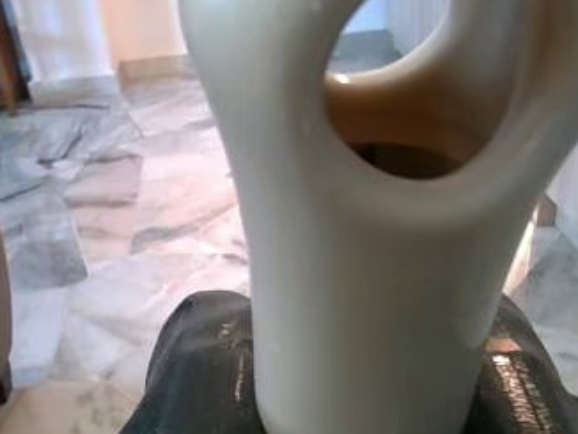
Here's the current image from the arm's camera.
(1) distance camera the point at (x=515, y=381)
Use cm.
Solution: 7.4 centimetres
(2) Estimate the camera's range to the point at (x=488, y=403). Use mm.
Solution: 72 millimetres
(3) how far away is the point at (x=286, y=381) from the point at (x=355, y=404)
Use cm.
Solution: 0.6 centimetres
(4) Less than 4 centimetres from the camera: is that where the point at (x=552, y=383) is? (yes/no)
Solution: no
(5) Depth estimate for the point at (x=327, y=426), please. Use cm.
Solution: 6.1 centimetres
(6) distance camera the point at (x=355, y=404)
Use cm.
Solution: 6.0 centimetres
